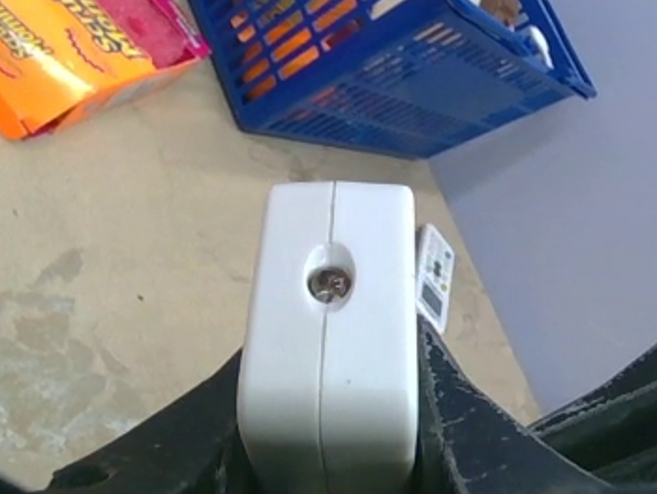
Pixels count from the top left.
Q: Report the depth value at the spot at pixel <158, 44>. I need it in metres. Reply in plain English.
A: From where the picture was taken, the spot at pixel <158, 44> is about 0.468 metres away.
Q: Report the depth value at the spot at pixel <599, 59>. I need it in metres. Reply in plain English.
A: From where the picture was taken, the spot at pixel <599, 59> is about 0.788 metres away.
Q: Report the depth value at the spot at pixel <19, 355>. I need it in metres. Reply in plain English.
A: From where the picture was taken, the spot at pixel <19, 355> is about 0.348 metres away.
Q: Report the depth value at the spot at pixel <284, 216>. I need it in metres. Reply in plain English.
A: From where the picture was taken, the spot at pixel <284, 216> is about 0.091 metres away.
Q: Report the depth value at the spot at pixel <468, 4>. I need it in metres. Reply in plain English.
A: From where the picture was taken, the spot at pixel <468, 4> is about 0.446 metres away.
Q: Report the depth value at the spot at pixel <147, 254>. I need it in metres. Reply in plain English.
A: From where the picture was taken, the spot at pixel <147, 254> is about 0.438 metres away.
